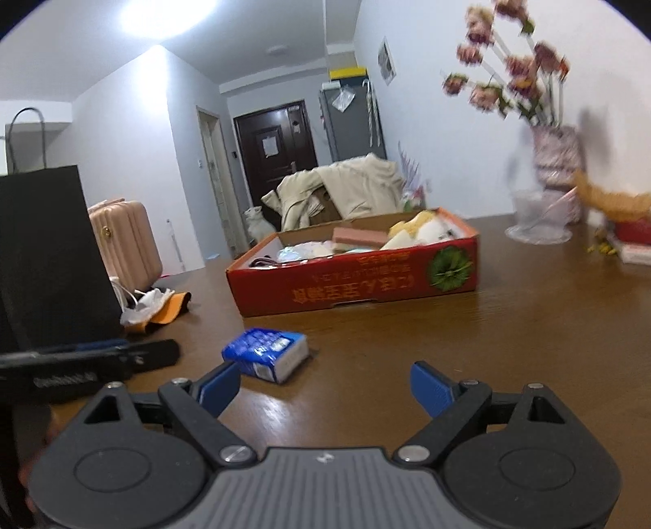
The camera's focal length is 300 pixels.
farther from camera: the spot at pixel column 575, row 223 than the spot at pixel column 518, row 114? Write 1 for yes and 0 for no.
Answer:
0
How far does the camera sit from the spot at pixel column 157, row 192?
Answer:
250.8 cm.
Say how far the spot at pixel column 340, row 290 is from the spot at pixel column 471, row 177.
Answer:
116.7 cm.
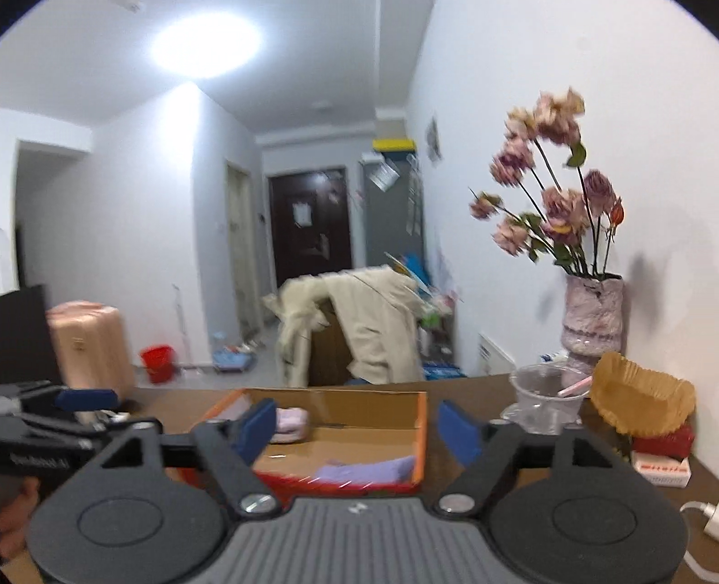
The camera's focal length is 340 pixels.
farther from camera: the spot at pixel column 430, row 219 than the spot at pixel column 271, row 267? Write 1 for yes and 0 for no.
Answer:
0
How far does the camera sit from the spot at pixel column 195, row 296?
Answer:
272.8 cm.
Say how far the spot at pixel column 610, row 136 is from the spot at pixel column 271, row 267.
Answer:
471.1 cm.
